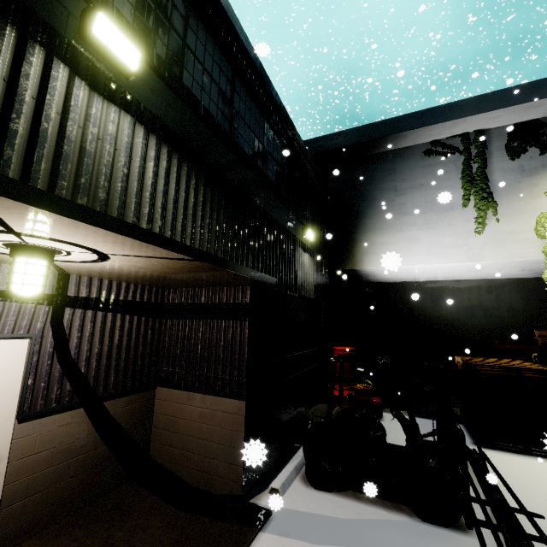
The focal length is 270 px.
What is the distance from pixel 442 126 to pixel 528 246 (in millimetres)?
5108

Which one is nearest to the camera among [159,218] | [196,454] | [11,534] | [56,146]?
[56,146]

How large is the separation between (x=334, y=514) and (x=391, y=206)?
10.1 metres

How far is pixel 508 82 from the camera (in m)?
4.77

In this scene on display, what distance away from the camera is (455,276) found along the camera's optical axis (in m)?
12.3

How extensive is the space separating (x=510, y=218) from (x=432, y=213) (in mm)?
2333

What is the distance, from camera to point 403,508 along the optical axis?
4.29 meters

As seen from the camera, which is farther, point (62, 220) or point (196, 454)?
point (196, 454)

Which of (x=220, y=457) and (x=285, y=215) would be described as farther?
(x=285, y=215)

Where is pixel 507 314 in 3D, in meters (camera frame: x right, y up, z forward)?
(10.32, -1.83, 12.08)

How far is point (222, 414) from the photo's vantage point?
4629 mm

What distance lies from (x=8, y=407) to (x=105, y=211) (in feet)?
9.60

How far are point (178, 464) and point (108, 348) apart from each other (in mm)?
2402

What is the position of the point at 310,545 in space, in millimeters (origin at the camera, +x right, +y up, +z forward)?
(479, -3509, 3525)

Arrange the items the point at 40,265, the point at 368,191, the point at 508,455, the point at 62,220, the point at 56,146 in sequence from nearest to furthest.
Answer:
the point at 62,220 < the point at 56,146 < the point at 40,265 < the point at 508,455 < the point at 368,191

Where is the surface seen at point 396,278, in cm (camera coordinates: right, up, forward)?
(592, -23, 1320)

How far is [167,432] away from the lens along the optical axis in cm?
503

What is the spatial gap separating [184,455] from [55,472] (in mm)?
1826

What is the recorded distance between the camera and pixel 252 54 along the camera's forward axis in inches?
198

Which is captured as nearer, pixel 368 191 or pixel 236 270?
pixel 236 270

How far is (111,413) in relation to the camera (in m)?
4.49

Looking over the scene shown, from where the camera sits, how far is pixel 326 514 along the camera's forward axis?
4113 millimetres

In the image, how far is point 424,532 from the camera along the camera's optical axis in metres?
3.82
